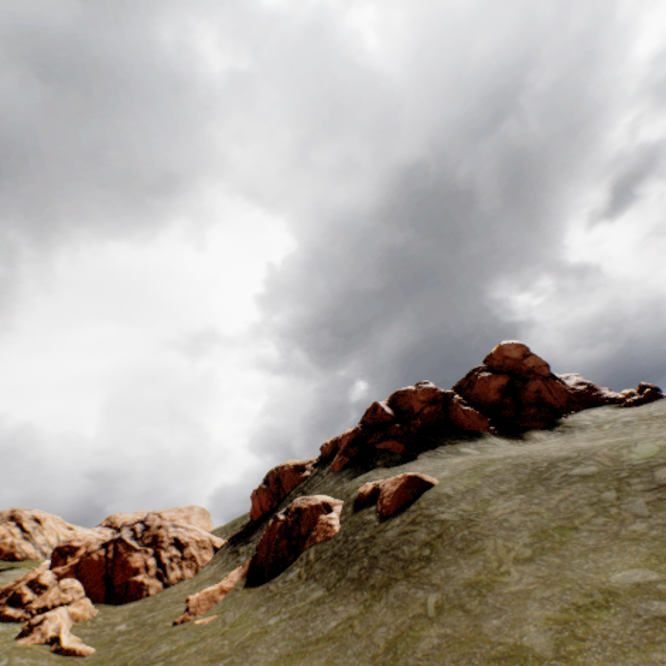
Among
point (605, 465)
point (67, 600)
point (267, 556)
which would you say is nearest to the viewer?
point (605, 465)

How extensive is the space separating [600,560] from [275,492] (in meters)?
28.9

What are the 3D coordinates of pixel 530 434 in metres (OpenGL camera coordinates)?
(13.32, -7.14, -29.60)

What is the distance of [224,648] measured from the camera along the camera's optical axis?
1557cm

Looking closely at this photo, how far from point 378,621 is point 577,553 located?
6237 mm

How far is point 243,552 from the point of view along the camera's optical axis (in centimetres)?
3039

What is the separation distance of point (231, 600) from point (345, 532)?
6.87 meters

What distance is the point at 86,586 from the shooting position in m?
30.4

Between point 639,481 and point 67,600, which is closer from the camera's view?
point 639,481

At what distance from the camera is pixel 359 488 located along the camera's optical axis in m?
24.1

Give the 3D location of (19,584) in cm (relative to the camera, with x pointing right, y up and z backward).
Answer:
(-1935, -1577, -2655)

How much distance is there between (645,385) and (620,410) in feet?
9.95

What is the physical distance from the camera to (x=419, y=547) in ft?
52.5

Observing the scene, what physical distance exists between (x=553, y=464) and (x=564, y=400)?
63.1 ft

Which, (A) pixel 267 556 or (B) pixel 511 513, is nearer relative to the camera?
(B) pixel 511 513

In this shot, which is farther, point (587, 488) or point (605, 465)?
point (605, 465)

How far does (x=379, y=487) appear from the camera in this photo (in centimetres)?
2257

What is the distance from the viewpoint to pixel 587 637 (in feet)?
29.0

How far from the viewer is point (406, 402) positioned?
107 feet

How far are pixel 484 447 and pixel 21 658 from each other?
85.8 feet

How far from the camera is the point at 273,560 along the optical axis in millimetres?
22579

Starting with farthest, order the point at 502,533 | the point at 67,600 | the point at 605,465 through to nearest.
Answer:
the point at 67,600 > the point at 605,465 > the point at 502,533

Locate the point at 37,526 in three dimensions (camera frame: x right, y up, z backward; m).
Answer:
(-37.91, -25.43, -56.08)
